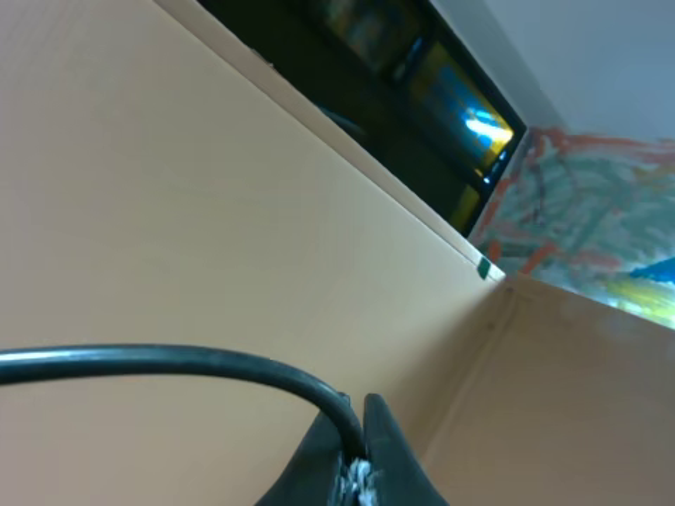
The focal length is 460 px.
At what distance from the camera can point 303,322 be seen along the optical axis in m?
0.759

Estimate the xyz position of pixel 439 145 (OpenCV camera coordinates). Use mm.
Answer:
(616, -647, 2716)

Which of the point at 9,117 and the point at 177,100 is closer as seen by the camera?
the point at 9,117

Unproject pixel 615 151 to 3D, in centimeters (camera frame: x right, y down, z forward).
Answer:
(155.8, -57.2, 246.2)

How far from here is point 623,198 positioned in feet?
7.652

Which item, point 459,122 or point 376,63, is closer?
point 376,63

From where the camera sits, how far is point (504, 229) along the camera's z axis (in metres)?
2.798

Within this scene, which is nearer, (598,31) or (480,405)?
(480,405)

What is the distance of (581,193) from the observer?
8.237 feet

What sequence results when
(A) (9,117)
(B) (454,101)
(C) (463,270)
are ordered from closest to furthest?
(A) (9,117)
(C) (463,270)
(B) (454,101)

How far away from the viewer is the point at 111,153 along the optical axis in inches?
21.28

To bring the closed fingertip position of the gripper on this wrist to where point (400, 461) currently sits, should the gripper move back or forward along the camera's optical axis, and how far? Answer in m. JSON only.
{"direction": "back", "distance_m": 0.031}

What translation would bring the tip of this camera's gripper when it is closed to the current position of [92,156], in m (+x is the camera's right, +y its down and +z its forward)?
(-0.282, -0.143, 0.435)

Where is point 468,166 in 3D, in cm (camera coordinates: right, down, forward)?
(84.5, -55.4, 288.3)

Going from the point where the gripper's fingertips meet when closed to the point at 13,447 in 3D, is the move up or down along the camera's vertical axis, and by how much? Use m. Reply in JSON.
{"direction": "down", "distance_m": 0.202}

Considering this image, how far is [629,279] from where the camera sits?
85.00 inches

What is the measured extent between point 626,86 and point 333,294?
7.002 feet

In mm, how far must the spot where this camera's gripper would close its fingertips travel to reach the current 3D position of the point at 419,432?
1018

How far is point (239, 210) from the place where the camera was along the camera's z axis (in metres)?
0.649

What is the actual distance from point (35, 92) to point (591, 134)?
2.802 m

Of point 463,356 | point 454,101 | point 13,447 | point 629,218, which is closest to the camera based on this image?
point 13,447

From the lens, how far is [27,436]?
571 millimetres

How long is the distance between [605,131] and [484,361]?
2.076m

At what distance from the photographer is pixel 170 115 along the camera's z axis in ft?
1.863

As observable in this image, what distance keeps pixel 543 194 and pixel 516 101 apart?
58.6 centimetres

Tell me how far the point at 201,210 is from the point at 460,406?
748 millimetres

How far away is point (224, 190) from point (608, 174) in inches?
97.87
